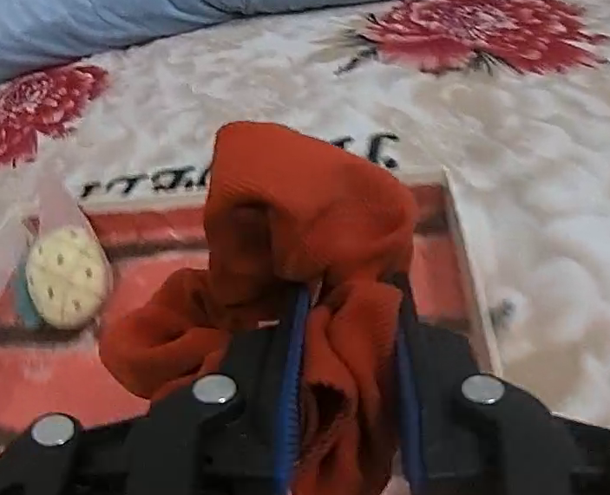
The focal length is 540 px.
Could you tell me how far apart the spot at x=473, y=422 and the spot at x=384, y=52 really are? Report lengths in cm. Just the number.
52.1
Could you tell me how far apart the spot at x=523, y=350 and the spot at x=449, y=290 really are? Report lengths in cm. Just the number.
5.8
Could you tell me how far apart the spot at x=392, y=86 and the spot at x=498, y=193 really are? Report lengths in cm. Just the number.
17.6
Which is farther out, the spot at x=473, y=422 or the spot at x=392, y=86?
spot at x=392, y=86
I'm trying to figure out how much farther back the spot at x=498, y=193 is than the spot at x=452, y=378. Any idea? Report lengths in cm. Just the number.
25.8
